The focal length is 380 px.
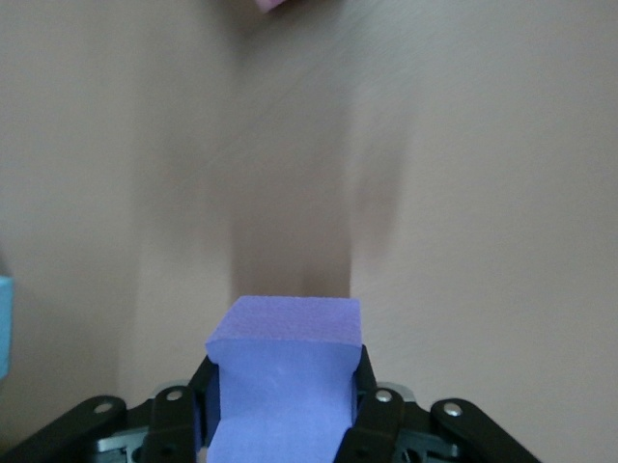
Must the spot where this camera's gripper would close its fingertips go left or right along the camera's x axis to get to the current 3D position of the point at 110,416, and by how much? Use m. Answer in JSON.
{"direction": "left", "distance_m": 0.046}

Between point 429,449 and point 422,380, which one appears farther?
point 422,380

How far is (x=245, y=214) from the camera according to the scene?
207mm

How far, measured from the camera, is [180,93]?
19.8 cm

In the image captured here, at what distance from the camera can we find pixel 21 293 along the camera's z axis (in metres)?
0.215

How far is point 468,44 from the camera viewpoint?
0.633ft

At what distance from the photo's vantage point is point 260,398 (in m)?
0.134

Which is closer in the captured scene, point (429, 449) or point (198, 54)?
point (429, 449)

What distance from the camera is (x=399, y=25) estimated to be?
0.192 meters

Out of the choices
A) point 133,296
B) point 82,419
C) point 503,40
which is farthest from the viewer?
point 133,296

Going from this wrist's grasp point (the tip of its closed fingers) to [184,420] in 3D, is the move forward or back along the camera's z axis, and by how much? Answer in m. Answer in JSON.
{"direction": "back", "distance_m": 0.065}

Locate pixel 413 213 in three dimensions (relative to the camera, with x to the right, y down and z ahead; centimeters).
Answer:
(5.6, -1.2, 20.6)

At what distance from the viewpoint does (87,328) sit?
0.217m

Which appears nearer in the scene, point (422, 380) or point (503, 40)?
point (503, 40)

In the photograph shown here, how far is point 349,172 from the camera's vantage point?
0.203 meters

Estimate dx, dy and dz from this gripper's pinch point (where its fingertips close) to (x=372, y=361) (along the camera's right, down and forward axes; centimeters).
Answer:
(4.6, 1.1, 5.4)

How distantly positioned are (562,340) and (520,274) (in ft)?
0.159

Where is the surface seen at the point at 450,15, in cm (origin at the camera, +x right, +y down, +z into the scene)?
(7.1, -11.3, 19.1)

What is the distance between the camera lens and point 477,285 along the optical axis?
212mm

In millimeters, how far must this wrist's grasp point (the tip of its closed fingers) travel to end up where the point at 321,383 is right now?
36

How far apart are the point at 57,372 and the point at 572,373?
0.305 metres

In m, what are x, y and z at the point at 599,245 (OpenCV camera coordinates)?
(0.161, 0.006, 0.208)

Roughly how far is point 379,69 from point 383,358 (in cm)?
16.1

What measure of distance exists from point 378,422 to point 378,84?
16.2cm

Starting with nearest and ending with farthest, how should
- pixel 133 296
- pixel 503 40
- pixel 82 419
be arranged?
1. pixel 82 419
2. pixel 503 40
3. pixel 133 296

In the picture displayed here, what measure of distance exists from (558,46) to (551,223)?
9.3cm

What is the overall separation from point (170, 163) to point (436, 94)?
0.485ft
